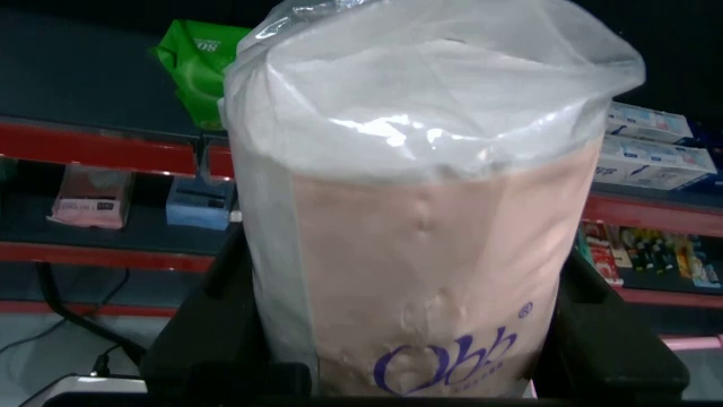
Query: Is point [620, 173] more than 67 cm from where the picture was taken?
Result: no
Query: Verify: point [660, 260] has smaller depth from the camera than point [153, 233].
Result: no
Query: Give me the range from the camera to point [93, 284].
Result: 102.3 cm
